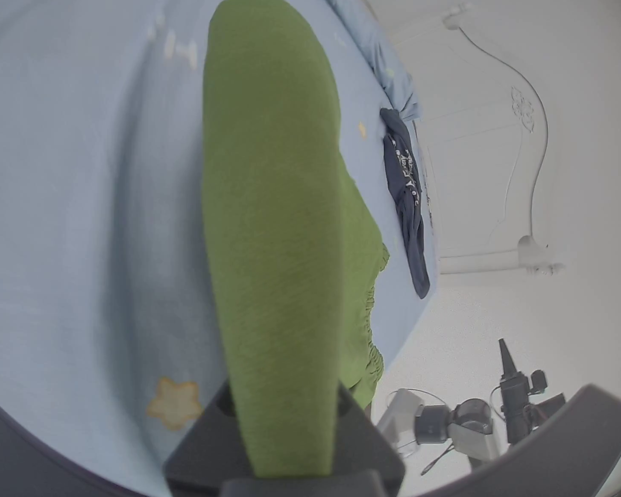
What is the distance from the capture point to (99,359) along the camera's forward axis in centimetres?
7.6

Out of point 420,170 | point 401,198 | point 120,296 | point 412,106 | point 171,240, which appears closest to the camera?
point 120,296

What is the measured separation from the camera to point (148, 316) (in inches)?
3.94

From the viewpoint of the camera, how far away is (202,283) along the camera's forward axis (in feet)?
0.42

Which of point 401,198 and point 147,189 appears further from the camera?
point 401,198

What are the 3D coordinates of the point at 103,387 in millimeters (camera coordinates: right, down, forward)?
(-102, 78, 75)

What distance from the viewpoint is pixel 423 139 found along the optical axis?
97.7cm

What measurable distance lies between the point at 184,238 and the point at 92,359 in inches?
3.36

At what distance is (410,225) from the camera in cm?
47.7

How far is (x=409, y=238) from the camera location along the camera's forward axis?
0.49 m

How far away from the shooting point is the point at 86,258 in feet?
0.24

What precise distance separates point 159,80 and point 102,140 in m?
0.06

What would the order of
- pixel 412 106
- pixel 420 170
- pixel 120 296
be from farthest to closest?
pixel 420 170
pixel 412 106
pixel 120 296

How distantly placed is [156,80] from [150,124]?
35mm

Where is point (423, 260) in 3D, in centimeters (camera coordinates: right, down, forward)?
(33.7, 4.2, 63.9)

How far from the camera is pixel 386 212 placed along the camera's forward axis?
1.390 feet

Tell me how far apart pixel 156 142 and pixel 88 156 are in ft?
0.13

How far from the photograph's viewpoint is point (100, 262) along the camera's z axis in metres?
0.08

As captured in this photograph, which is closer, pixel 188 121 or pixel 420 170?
pixel 188 121

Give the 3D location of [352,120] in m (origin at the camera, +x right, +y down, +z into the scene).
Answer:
(0.077, -0.213, 0.338)

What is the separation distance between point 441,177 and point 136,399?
1.20 m

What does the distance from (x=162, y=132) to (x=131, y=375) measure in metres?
0.14

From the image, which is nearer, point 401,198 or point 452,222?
point 401,198
